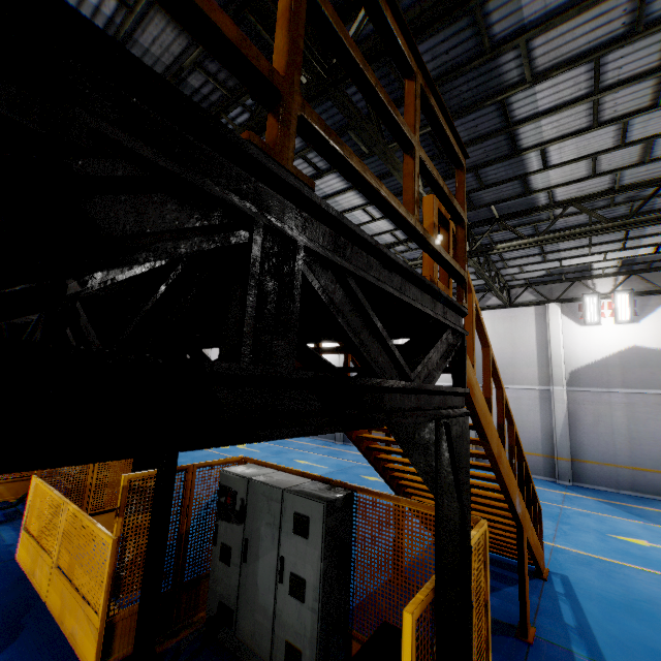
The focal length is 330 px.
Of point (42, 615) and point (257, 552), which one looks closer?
point (257, 552)

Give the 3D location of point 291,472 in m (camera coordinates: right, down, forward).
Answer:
(-0.61, 2.23, 5.19)

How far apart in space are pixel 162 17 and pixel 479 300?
55.1 ft

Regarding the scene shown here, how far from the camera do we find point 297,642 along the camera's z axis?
12.5 ft

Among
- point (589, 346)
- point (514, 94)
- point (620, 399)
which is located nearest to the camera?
point (514, 94)

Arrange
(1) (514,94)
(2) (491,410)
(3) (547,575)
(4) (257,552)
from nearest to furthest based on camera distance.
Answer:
(2) (491,410) < (4) (257,552) < (1) (514,94) < (3) (547,575)

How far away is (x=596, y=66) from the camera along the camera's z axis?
5.57 meters

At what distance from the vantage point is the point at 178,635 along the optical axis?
183 inches

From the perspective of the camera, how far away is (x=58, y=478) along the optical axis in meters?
6.92

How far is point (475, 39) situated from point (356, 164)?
6.06m

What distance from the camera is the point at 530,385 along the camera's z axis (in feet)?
51.4

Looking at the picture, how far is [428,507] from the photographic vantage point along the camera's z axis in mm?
3867

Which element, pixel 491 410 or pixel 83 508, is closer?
pixel 491 410

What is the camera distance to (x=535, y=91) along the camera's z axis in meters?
6.16

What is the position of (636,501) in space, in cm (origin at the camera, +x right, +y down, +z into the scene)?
(1135, 634, 1225)

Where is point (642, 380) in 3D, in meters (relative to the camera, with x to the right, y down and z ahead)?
(12.64, 2.03, 13.37)

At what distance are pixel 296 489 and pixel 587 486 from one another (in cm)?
1533

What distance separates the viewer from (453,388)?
218cm

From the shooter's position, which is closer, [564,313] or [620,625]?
[620,625]

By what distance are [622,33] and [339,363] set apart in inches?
745

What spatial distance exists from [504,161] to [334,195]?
4461 mm

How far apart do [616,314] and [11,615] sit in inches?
774

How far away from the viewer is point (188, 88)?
6.49 meters
